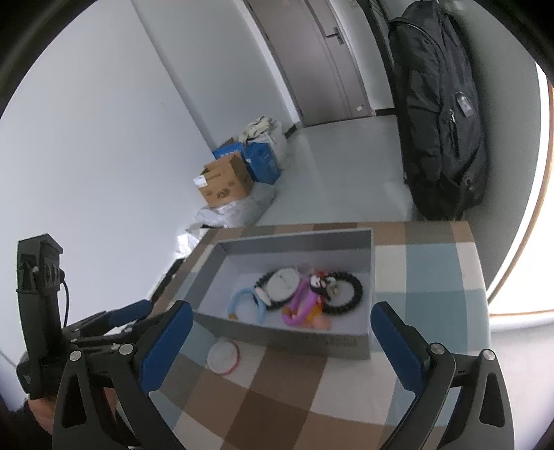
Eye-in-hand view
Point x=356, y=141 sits 1490 mm from the camera.
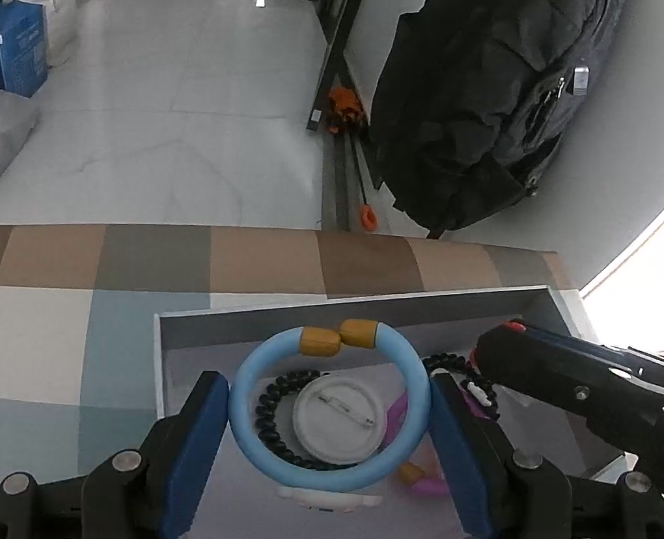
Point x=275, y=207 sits 837 mm from the camera.
